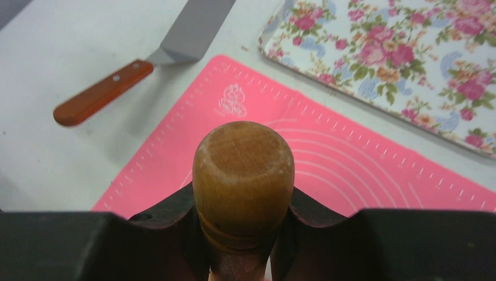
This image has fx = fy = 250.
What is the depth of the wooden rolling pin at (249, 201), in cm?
8.0
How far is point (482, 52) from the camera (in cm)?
28.2
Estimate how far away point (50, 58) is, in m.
0.386
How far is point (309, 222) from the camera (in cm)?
6.5
